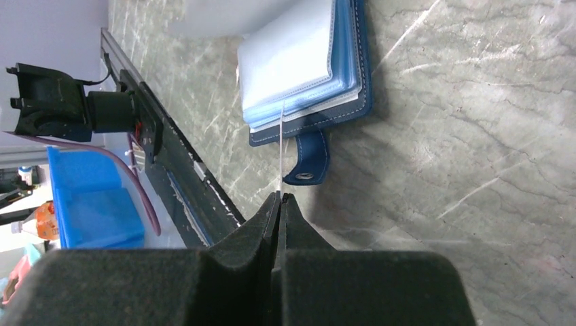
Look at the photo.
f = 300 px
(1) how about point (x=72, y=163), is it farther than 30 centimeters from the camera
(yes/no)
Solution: Yes
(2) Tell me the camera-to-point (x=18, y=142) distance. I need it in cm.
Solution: 62.1
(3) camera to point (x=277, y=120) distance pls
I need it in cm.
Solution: 17.9
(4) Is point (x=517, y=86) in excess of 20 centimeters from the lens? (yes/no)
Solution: No
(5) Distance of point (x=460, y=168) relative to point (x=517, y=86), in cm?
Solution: 3.8
